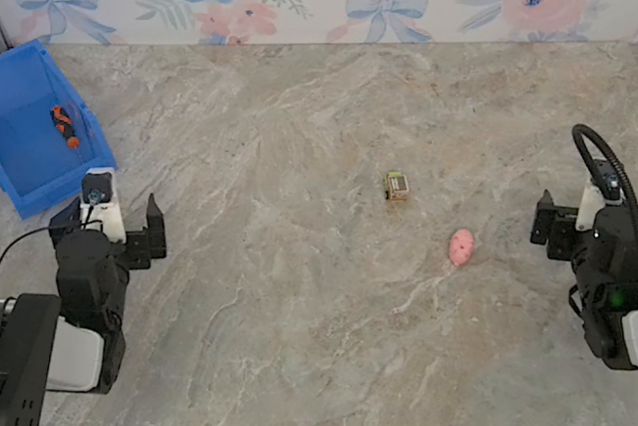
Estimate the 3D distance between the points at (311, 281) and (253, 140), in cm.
25.9
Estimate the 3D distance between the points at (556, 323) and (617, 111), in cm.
40.8
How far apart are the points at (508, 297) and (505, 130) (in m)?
0.293
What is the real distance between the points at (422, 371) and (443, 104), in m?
0.453
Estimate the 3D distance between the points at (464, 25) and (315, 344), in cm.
62.9
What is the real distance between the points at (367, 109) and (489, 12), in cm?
28.6
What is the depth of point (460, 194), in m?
1.044
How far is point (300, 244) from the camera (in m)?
0.988
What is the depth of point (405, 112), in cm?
113.6
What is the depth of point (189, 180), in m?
1.054
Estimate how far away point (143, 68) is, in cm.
120.5
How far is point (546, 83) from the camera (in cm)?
117.8
